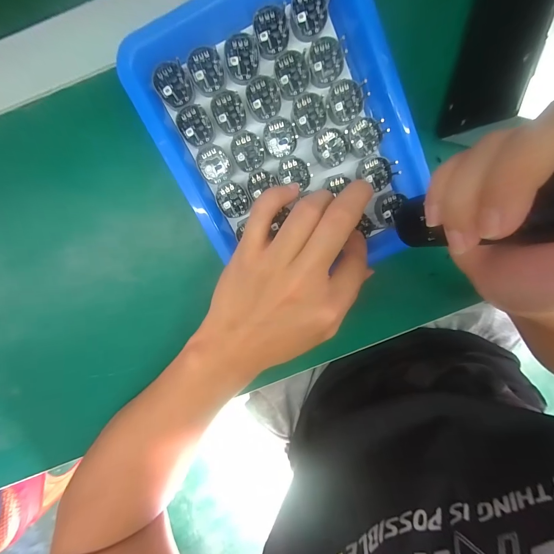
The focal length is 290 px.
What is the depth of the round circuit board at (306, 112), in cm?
21.5
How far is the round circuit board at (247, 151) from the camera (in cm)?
21.9
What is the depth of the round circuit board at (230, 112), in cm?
21.0
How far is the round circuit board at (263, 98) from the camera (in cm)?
20.9
